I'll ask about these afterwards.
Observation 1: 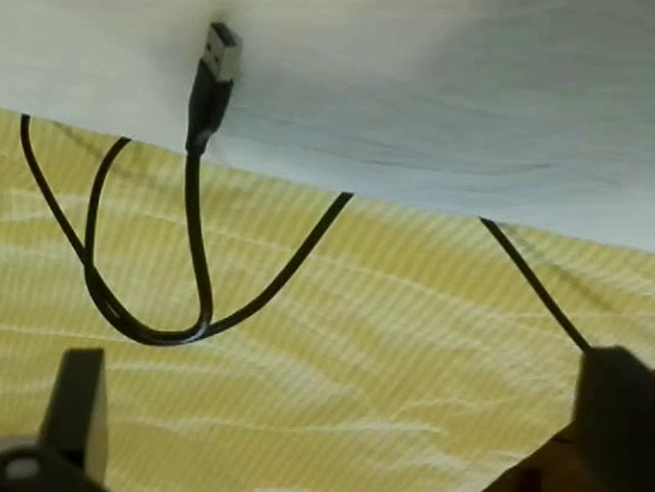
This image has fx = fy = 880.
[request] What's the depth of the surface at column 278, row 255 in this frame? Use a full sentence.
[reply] The range from the camera to the surface at column 278, row 255 is 554 millimetres.
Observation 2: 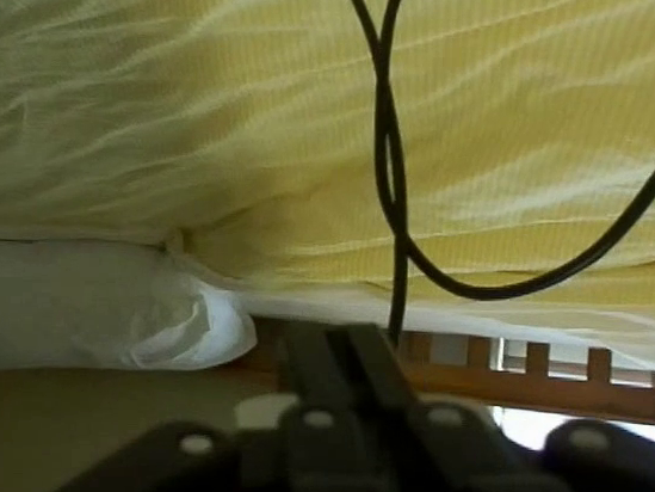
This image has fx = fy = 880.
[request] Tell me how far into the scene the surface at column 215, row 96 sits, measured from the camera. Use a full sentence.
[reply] In this image, the depth of the surface at column 215, row 96 is roughly 791 millimetres.
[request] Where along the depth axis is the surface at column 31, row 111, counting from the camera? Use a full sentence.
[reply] The scene depth at the surface at column 31, row 111 is 851 millimetres.
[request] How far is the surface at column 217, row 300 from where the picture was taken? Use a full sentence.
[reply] The camera sees the surface at column 217, row 300 at a depth of 1210 millimetres.
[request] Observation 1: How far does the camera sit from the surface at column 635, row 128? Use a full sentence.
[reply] In camera coordinates, the surface at column 635, row 128 has a depth of 251 millimetres.
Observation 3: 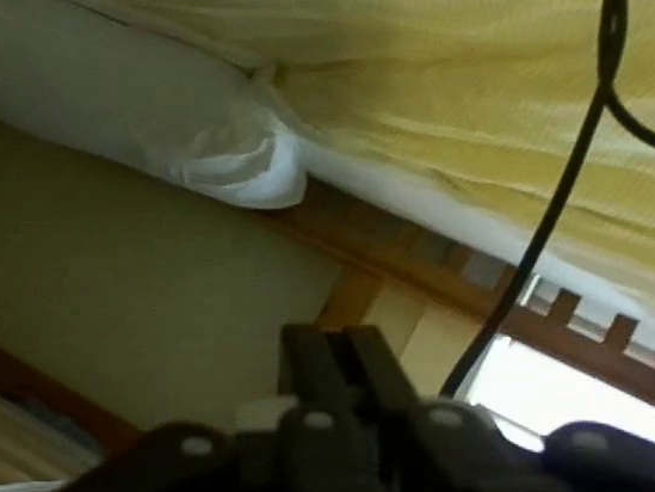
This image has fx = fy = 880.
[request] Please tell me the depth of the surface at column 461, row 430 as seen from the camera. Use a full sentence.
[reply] From the viewpoint of this photo, the surface at column 461, row 430 is 129 millimetres away.
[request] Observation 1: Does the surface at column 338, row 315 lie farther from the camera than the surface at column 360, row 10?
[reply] yes
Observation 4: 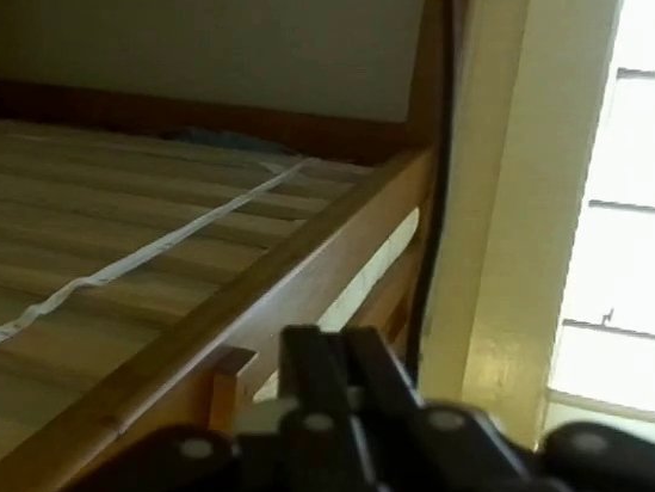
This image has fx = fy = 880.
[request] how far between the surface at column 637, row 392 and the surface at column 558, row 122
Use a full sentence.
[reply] A straight line from the surface at column 637, row 392 to the surface at column 558, row 122 would be 520 millimetres long.
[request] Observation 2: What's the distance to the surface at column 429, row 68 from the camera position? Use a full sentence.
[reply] In camera coordinates, the surface at column 429, row 68 has a depth of 702 millimetres.
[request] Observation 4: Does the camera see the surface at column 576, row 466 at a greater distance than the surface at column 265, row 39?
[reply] no
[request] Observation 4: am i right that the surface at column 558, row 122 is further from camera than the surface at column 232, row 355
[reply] yes
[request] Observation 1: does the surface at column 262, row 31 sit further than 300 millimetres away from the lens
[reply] no
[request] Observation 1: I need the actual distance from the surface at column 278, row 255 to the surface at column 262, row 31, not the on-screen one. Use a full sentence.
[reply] A straight line from the surface at column 278, row 255 to the surface at column 262, row 31 would be 311 millimetres long.
